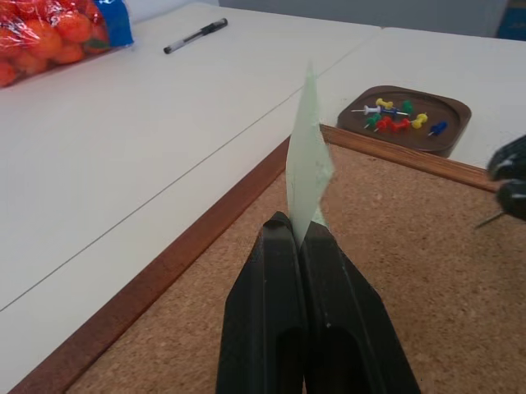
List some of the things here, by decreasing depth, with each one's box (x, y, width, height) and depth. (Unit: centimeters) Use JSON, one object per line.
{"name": "black pen", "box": [164, 18, 64, 36], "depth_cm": 51.4}
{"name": "bag of oranges", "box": [0, 0, 133, 87], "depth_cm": 39.1}
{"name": "brown wooden tray", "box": [338, 85, 134, 72], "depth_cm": 26.3}
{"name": "cork board", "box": [69, 146, 457, 248], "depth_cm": 14.5}

